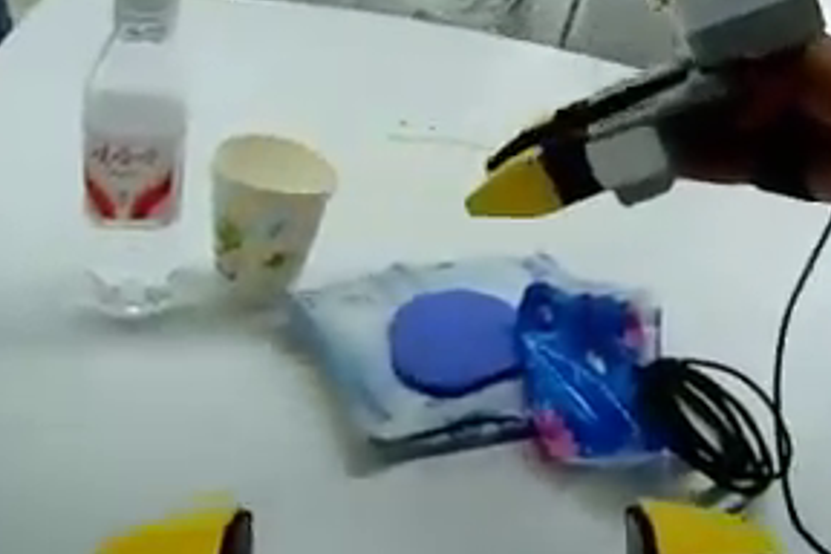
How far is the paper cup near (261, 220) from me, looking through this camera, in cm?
30.8 centimeters

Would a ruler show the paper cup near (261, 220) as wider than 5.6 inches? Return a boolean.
false

